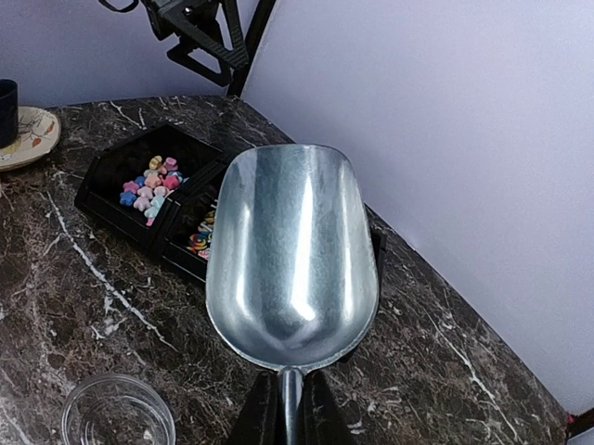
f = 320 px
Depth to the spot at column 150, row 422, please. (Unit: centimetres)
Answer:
It's 22.0 cm away.
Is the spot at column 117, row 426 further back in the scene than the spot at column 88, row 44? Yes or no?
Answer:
No
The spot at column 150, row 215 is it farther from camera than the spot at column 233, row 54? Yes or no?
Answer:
Yes
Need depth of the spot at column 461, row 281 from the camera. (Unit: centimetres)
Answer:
It's 54.9 cm away.
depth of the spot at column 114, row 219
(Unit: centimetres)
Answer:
Close to 31.9 cm.
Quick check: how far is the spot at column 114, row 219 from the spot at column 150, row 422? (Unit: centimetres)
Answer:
Close to 21.6 cm.
